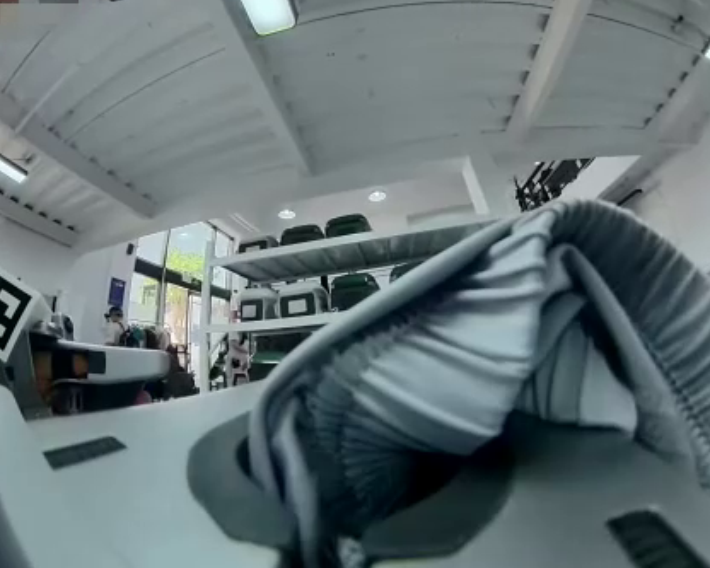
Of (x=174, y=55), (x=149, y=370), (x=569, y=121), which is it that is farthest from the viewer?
(x=569, y=121)

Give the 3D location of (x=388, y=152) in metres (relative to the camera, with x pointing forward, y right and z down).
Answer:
(2.091, 0.298, -1.170)

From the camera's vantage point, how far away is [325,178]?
85.14 inches

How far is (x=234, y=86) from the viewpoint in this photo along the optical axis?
131.5cm

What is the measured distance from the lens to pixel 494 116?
69.41 inches

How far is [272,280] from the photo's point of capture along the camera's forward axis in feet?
7.084

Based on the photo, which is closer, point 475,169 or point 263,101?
point 263,101

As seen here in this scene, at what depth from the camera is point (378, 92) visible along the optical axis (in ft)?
5.011

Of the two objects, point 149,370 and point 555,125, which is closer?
point 149,370

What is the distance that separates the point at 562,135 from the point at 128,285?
267.13 inches

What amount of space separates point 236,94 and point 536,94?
2.182 metres

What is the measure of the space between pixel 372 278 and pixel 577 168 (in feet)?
13.636

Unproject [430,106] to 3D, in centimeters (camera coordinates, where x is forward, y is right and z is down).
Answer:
(166.6, 59.9, -137.5)

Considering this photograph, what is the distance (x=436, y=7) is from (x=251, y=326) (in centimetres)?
212.3

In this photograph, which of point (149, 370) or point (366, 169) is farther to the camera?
point (366, 169)

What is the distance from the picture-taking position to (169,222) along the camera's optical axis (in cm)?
256.5

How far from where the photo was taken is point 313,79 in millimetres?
1367

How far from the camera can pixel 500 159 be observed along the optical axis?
1.963 metres

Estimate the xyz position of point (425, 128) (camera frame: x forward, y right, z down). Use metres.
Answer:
(1.907, 0.613, -1.322)

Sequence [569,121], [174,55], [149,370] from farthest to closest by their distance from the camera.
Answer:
[569,121] > [174,55] > [149,370]

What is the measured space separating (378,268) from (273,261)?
85.1 cm

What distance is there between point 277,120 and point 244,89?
322 mm

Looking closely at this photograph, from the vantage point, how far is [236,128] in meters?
1.696
